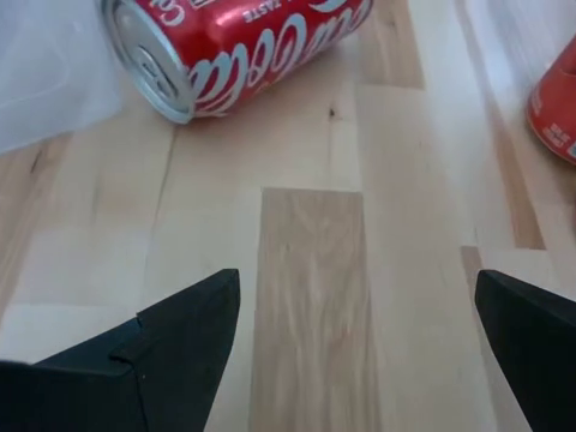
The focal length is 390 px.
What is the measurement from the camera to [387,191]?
7.22 inches

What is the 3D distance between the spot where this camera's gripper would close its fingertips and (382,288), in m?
0.06

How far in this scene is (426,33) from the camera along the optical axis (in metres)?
0.25

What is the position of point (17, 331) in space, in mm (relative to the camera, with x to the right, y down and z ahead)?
(-94, 41, 143)

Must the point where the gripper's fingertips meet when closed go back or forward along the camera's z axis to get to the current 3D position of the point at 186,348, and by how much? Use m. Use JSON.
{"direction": "back", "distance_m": 0.030}

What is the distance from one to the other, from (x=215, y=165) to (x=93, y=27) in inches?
4.51

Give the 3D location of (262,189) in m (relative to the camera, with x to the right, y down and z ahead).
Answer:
(-0.011, -0.012, 0.179)

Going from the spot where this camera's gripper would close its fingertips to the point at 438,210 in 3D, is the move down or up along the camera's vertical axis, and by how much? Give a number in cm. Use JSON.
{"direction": "up", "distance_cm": 2.3}

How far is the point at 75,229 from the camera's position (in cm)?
16.3

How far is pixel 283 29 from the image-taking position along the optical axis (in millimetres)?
167

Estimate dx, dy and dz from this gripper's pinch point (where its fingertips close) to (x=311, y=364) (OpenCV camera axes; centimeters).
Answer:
(-1.1, 3.5, 3.5)

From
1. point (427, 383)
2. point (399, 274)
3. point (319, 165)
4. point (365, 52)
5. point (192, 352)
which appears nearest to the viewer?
point (192, 352)

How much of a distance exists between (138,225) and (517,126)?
20.6cm

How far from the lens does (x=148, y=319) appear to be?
0.243 feet

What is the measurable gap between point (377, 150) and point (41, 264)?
0.506 feet

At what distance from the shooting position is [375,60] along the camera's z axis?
0.751 feet

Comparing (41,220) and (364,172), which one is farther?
(364,172)

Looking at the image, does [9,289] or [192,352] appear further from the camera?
[9,289]

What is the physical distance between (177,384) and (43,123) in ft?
0.53

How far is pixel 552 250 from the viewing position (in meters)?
0.17

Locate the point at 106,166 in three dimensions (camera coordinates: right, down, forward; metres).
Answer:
(-0.080, -0.022, 0.179)

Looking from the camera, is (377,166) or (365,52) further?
(365,52)

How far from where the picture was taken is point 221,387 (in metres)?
0.14

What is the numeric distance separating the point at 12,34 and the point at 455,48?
0.25 metres

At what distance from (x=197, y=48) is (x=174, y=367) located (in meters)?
0.12

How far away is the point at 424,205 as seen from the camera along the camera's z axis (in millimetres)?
181

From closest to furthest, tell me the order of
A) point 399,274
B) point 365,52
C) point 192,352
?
point 192,352 < point 399,274 < point 365,52
